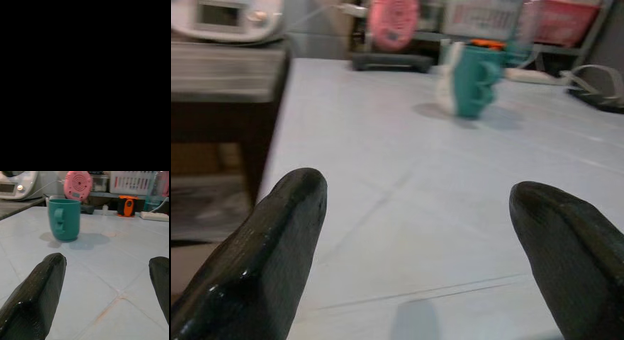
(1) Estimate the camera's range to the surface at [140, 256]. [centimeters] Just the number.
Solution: 31.9
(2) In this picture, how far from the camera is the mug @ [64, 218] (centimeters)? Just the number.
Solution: 32.3
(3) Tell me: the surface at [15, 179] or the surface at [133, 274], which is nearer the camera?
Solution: surface at [133, 274]
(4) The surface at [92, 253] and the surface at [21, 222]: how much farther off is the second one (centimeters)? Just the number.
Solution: 19.0
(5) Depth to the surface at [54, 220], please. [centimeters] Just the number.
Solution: 33.2
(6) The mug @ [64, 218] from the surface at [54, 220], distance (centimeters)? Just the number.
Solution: 2.6
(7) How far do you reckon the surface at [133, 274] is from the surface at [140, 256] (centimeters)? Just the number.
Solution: 8.2
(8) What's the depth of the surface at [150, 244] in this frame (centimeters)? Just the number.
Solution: 37.7
